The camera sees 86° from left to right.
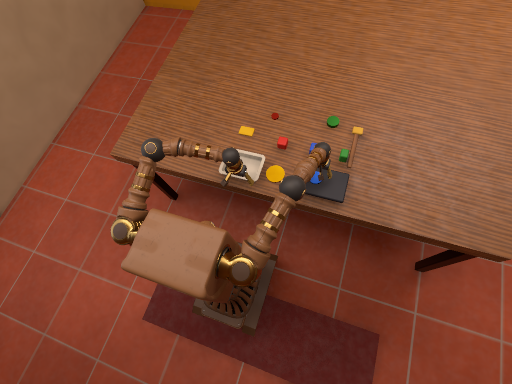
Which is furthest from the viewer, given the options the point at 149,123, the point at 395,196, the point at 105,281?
the point at 105,281

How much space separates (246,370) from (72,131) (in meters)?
2.793

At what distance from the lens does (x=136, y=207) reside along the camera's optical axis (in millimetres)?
1017

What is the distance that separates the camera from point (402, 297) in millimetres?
1863

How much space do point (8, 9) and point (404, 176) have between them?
3211 millimetres

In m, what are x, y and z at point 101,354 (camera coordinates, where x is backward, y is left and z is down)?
(-1.963, 1.112, 1.170)

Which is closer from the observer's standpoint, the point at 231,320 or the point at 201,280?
the point at 201,280

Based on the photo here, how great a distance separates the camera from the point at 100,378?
1.903m

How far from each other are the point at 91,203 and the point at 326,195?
7.094ft

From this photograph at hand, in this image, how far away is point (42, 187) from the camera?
2612mm

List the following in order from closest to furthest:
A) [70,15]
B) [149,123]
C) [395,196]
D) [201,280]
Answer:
1. [201,280]
2. [395,196]
3. [149,123]
4. [70,15]

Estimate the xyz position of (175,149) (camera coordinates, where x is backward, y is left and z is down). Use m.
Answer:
(-1.038, 0.306, -0.162)

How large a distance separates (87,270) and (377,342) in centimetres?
223.5

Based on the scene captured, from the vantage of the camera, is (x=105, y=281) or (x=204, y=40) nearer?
(x=204, y=40)

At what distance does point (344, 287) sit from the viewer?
1.934 meters

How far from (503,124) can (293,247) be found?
4.687 feet

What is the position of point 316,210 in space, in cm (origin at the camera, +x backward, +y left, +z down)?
(-138.3, -30.7, 9.4)

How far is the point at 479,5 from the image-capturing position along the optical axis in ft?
5.731

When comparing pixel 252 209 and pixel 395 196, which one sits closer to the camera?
pixel 395 196

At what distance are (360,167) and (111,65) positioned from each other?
10.299 feet

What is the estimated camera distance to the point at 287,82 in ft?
5.572

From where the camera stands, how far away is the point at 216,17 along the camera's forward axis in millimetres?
2031

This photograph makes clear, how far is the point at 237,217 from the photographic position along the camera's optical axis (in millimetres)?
2242
